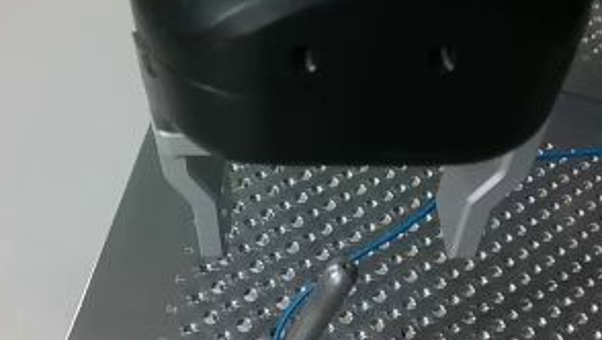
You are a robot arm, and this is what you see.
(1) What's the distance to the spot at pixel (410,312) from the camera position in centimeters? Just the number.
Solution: 38.9
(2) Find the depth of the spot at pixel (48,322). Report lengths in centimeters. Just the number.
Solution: 33.5
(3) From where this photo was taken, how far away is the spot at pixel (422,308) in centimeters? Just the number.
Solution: 39.3
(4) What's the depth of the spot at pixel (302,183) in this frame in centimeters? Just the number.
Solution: 42.9
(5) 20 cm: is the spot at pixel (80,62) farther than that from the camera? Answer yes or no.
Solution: yes
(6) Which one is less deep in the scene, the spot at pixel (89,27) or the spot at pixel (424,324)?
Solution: spot at pixel (424,324)
